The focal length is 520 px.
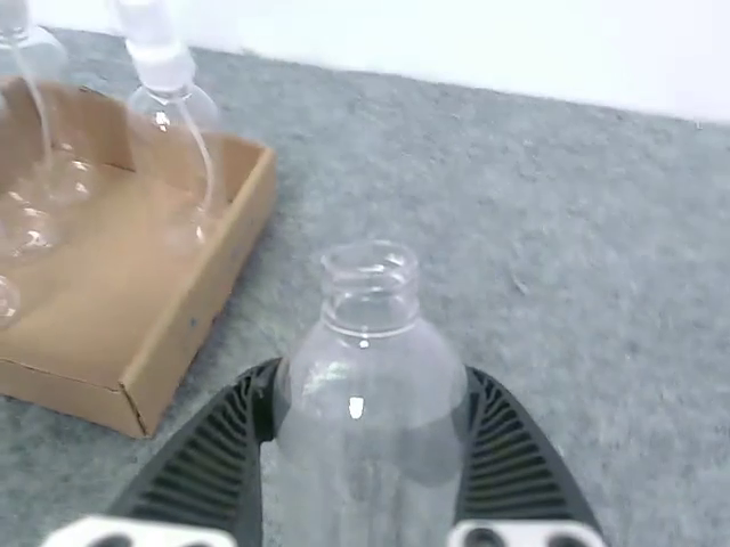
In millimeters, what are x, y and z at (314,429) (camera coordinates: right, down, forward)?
(-10, 34, 112)

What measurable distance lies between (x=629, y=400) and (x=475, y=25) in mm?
327

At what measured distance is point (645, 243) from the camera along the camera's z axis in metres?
0.363

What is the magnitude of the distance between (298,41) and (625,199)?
0.309 meters

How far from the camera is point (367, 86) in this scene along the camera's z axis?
0.449 metres

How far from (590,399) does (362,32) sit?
0.350 metres

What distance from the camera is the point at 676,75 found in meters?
0.473

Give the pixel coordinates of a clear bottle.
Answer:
(368, 377)

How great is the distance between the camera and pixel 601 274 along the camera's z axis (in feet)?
1.118

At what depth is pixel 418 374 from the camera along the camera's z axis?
0.112 meters

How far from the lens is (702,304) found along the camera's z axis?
333 millimetres

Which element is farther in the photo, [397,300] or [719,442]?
[719,442]

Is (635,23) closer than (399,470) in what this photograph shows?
No

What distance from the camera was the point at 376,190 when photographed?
37.8 cm

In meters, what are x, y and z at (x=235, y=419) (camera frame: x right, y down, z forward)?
(-0.025, 0.030, 0.106)

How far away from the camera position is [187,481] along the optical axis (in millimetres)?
87

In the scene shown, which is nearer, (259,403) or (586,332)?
(259,403)

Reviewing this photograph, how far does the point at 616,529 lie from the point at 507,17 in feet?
1.272
